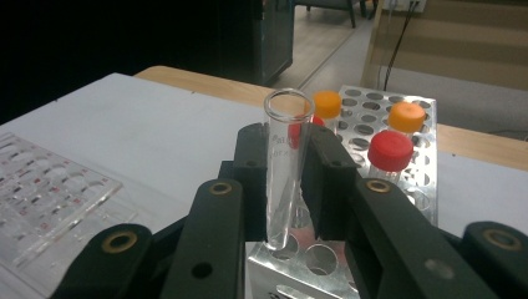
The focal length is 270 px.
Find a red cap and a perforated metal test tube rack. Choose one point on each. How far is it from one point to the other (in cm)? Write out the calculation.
Red cap: pixel (389, 153), depth: about 13.3 cm
Perforated metal test tube rack: pixel (303, 270), depth: about 15.2 cm
Gap across the image: about 7.7 cm
Depth gap = 15.2 - 13.3 = 1.9 cm
Total distance = sqrt(gap across the image^2 + depth gap^2) = sqrt(7.7^2 + 1.9^2) = 7.9 cm
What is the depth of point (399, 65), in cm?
132.6
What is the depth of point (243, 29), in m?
1.41
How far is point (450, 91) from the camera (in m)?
1.86
